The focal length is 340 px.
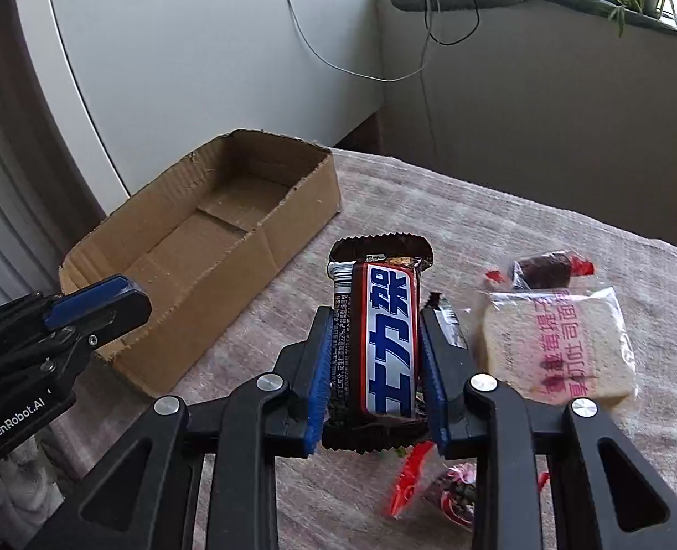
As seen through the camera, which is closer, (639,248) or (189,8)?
(639,248)

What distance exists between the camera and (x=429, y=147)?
0.762 meters

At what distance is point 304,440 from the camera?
0.231 feet

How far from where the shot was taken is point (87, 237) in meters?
0.277

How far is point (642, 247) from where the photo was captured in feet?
0.764

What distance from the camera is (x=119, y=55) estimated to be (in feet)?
0.848

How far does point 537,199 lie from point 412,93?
1.252 ft

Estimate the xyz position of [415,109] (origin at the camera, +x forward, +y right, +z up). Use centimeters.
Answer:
(71.0, 17.6, 38.1)

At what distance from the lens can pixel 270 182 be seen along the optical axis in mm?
380

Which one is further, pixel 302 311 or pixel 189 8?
pixel 189 8

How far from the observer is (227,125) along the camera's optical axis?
1.432 ft

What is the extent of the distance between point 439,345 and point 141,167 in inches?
15.76

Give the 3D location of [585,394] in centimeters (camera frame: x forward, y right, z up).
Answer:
(15.2, 14.0, -7.6)

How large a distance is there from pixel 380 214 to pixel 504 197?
0.424 feet

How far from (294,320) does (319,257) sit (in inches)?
2.59

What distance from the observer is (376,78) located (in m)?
0.684

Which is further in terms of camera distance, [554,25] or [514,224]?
[554,25]

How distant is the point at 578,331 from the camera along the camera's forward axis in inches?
6.73

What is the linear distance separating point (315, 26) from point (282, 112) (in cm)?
17.0

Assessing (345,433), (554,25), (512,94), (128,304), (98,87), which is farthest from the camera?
(512,94)

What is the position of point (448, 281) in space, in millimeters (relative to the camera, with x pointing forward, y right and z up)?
(262, 87, -7)

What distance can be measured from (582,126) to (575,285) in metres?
0.513

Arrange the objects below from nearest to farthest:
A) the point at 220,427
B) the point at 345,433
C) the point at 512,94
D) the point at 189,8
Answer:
1. the point at 220,427
2. the point at 345,433
3. the point at 189,8
4. the point at 512,94
